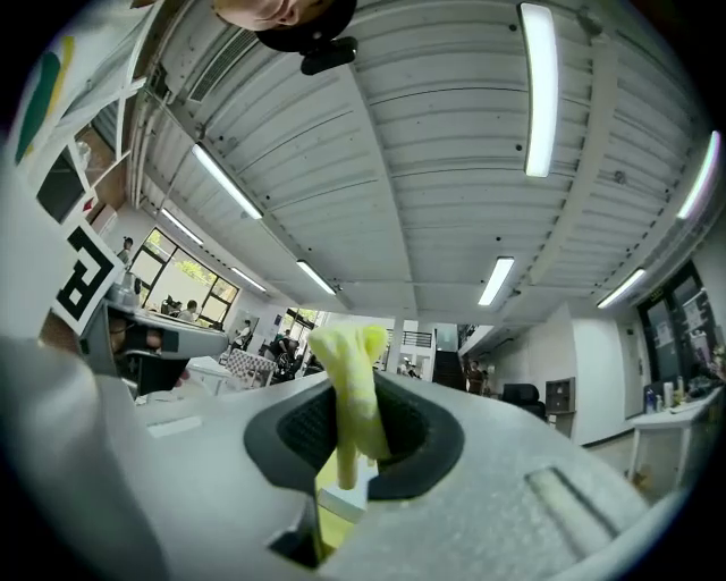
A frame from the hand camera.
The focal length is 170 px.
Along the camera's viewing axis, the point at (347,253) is 10ft out.
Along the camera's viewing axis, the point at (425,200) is 6ft out.
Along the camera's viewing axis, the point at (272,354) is 13ft out.
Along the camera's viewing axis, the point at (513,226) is 5ft out.
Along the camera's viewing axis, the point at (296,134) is 4ft out.
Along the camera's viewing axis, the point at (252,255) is 12ft out.
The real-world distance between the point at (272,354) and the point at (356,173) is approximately 15ft.
